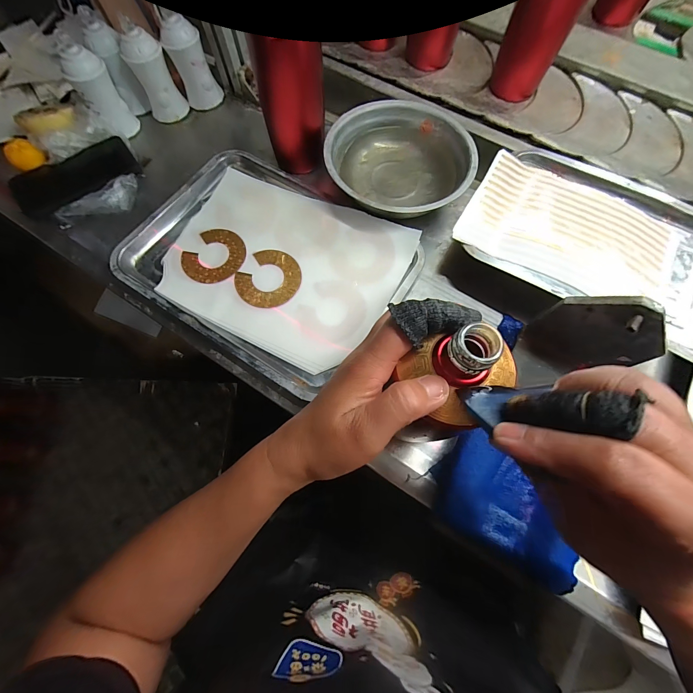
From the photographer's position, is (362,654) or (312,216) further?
(312,216)

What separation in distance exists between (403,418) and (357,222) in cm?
33.1

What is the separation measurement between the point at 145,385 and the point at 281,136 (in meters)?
0.63

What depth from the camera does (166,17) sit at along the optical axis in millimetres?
439

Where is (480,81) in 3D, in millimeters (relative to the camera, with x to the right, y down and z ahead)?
(220, -435, 510)

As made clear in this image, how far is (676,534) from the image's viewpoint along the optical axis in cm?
11.3

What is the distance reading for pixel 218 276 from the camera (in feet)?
1.34

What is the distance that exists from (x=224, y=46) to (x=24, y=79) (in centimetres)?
37.2

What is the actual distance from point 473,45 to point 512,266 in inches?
18.31

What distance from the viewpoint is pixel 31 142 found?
447 millimetres

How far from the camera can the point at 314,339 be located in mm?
376

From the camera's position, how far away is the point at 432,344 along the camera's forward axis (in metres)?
0.19

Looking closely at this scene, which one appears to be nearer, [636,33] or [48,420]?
[636,33]

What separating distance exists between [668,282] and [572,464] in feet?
1.28

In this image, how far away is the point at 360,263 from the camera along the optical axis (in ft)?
1.35

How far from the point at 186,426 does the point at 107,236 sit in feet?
1.44

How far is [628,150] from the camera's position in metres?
0.46

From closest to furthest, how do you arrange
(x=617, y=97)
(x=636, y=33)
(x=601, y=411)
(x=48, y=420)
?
(x=601, y=411), (x=617, y=97), (x=636, y=33), (x=48, y=420)

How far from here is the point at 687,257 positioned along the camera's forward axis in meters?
0.38

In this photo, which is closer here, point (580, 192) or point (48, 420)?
point (580, 192)

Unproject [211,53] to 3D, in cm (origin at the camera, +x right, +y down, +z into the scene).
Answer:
(-21.5, -46.6, 49.5)

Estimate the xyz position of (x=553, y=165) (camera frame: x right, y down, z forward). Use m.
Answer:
(0.277, -0.242, 0.416)

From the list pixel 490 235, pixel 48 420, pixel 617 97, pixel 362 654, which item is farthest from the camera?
pixel 48 420
